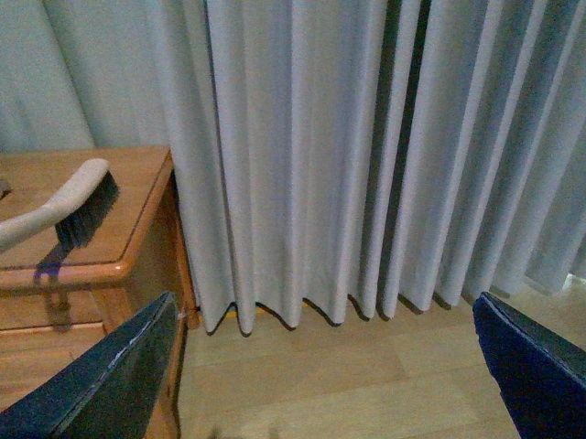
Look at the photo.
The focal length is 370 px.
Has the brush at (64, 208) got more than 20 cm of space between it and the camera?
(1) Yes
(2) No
1
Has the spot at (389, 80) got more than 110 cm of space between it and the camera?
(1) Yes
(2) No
2
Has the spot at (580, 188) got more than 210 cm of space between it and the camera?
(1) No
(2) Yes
1
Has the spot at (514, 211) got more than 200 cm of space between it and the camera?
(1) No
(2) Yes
1
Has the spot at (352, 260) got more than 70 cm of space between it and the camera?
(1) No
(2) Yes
2
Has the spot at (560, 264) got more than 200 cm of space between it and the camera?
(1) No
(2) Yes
1
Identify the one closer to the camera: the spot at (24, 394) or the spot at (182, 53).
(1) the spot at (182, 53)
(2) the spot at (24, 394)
2
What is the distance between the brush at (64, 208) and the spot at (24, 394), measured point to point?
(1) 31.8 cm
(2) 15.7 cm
1
